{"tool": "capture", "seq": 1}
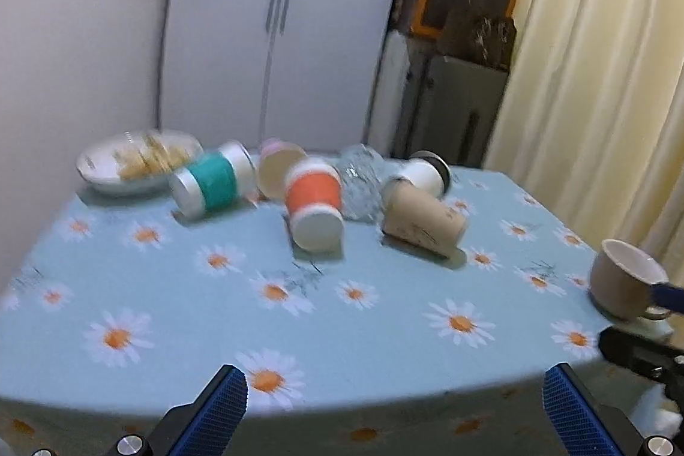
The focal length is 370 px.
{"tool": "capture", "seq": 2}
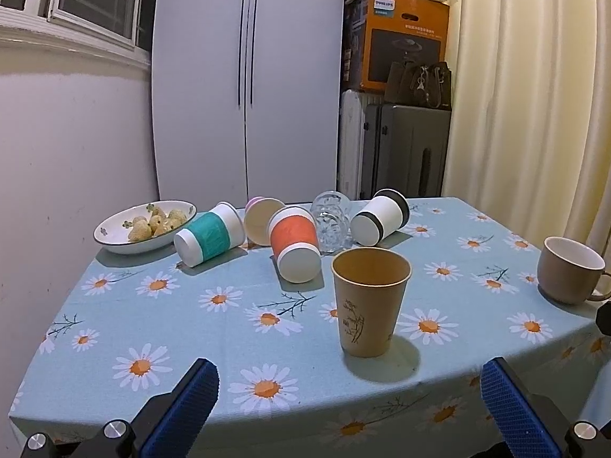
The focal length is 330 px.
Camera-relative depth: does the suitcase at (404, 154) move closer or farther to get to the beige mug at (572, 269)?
closer
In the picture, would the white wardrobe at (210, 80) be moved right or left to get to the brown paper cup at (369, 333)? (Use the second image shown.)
right
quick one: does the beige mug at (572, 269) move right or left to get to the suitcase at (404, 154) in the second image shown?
left
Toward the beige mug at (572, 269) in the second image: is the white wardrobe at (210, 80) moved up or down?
down
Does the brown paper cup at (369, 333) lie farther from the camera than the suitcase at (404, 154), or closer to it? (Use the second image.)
closer
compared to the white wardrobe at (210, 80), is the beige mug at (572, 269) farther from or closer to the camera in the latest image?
closer
